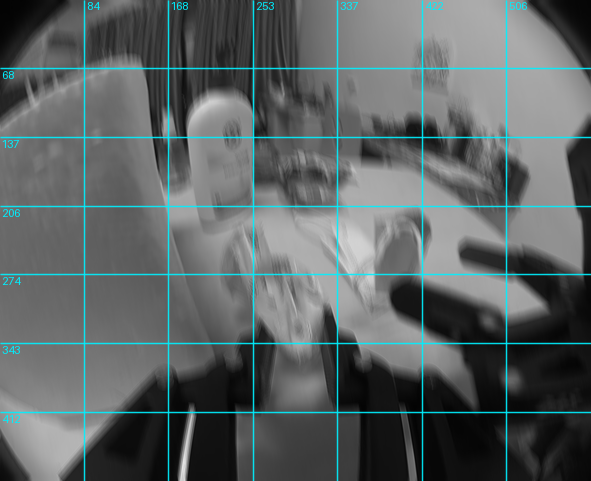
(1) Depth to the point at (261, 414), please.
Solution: Around 10.7 cm.
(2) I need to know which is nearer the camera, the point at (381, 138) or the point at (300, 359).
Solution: The point at (300, 359).
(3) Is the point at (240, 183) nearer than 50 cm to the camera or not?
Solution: Yep.
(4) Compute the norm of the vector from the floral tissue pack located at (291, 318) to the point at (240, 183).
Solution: Around 18.4 cm.
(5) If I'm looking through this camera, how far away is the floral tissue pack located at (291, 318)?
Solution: Around 10.2 cm.
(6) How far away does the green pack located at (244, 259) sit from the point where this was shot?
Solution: Around 10.8 cm.
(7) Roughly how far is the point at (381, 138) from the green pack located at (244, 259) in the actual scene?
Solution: Around 90.7 cm.
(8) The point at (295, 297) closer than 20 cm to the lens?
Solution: Yep.
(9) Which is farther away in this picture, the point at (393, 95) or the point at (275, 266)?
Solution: The point at (393, 95).
